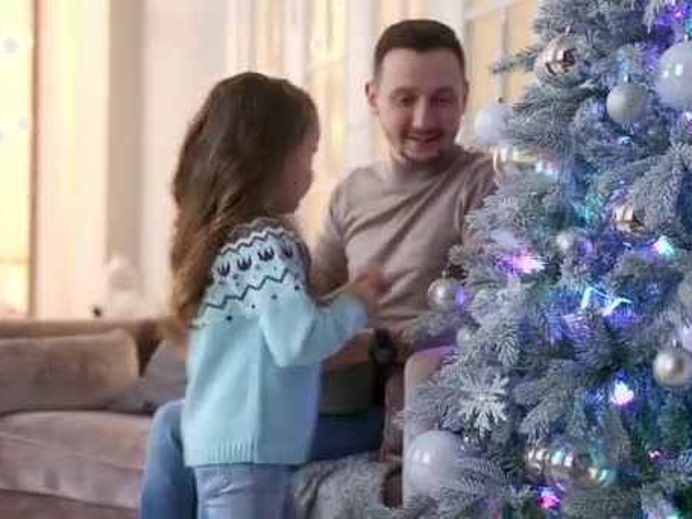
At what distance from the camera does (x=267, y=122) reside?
1817 millimetres

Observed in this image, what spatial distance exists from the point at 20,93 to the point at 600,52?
15.9 feet

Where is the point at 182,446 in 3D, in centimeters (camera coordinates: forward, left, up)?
(203, 27, -32)

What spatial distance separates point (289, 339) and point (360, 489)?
41cm

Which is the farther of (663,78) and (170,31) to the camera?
(170,31)

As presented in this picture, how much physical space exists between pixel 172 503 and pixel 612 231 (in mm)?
930

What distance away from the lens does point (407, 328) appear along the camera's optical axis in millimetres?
1986

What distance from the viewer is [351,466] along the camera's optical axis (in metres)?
2.09

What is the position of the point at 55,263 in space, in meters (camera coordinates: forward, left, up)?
(5.65, 1.35, -0.02)

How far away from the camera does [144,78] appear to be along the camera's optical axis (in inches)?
201

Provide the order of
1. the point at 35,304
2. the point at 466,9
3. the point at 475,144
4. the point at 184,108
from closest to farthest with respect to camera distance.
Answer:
the point at 475,144 < the point at 466,9 < the point at 184,108 < the point at 35,304

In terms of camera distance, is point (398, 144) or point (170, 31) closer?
point (398, 144)

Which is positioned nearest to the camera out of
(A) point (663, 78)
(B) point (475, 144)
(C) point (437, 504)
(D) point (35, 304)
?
(A) point (663, 78)

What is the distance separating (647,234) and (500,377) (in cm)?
31

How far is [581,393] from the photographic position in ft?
4.92

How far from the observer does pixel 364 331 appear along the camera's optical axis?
2108mm

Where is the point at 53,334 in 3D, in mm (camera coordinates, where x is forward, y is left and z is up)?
(3219, 775, -199)

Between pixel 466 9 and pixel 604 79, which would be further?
pixel 466 9

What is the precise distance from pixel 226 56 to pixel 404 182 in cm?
231

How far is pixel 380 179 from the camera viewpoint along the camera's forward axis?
239 centimetres

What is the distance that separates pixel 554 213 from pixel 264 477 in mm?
573

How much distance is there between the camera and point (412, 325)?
76.5 inches

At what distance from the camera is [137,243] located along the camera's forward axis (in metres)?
5.15
